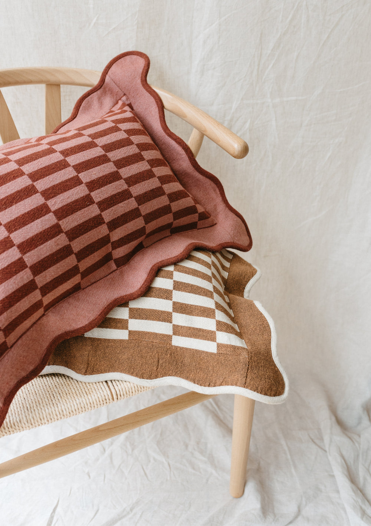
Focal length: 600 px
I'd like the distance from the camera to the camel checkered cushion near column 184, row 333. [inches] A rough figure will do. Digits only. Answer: 42
